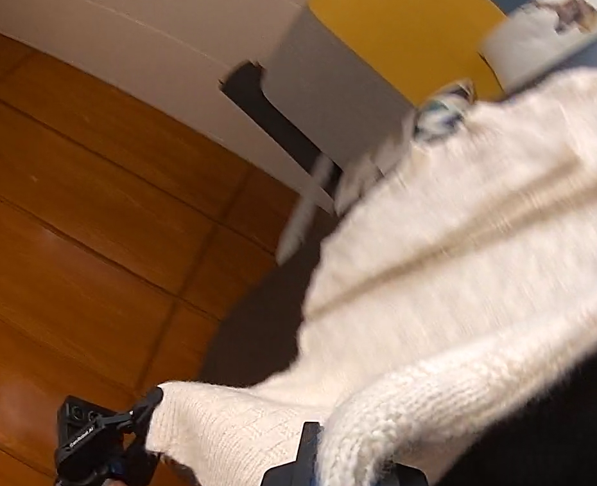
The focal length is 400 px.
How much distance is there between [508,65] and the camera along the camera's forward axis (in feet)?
2.24

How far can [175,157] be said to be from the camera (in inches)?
70.34

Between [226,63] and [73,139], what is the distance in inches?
29.85

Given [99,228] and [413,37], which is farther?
[99,228]

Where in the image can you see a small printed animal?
(575,17)

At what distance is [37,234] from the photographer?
52.26 inches

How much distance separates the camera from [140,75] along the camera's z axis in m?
1.68

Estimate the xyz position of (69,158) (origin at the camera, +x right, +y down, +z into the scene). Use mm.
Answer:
(-1012, -420, 1519)

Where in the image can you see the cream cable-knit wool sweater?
(486, 290)

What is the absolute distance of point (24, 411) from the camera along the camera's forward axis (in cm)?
104.1

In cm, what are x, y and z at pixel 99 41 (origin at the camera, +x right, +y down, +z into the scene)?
(-97.4, -102.5, 157.2)

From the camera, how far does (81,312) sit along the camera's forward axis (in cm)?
129.5

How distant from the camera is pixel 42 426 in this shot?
3.430 feet

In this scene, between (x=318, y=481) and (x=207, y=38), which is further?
(x=207, y=38)

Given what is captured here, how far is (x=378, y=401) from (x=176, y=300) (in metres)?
1.49

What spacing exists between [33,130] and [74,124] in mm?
204

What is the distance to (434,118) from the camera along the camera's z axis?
0.89 metres

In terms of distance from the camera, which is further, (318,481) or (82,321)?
(82,321)

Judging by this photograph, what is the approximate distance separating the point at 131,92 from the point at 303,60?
105.8cm
